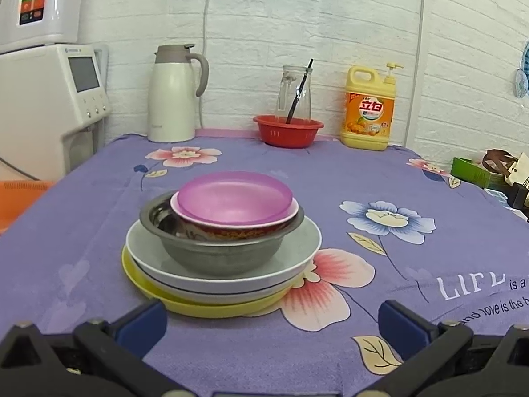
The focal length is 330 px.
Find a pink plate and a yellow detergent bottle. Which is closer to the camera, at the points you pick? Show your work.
Pink plate: pixel (234, 198), depth ≈ 29.2 cm
Yellow detergent bottle: pixel (370, 109), depth ≈ 84.6 cm
Depths: 29.2 < 84.6
Closer to the camera: pink plate
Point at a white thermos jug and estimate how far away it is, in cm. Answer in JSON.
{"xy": [174, 95], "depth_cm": 74.2}
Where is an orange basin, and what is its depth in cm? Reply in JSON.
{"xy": [1, 202], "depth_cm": 63.7}
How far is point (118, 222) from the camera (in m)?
0.375
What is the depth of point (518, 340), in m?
0.073
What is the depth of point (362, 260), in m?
0.349
